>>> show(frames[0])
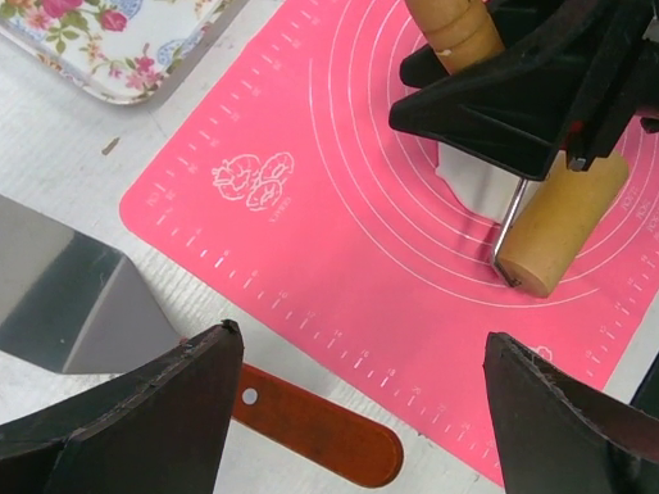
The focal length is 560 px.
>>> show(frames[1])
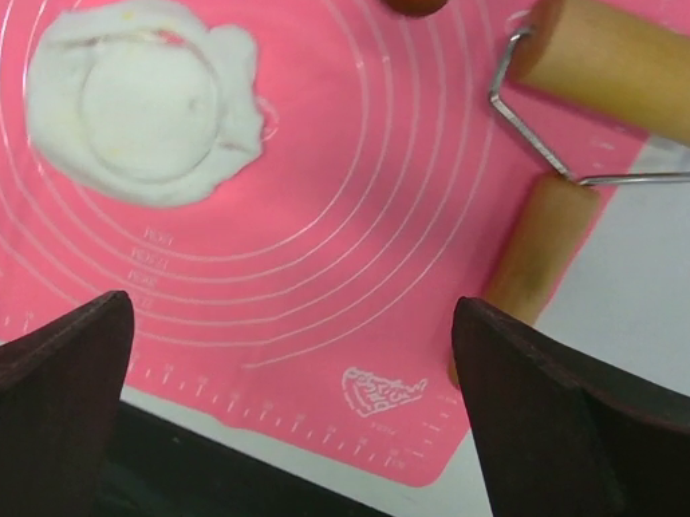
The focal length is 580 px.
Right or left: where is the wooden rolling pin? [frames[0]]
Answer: Right.
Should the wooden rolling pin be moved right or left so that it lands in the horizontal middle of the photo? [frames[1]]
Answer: Left.
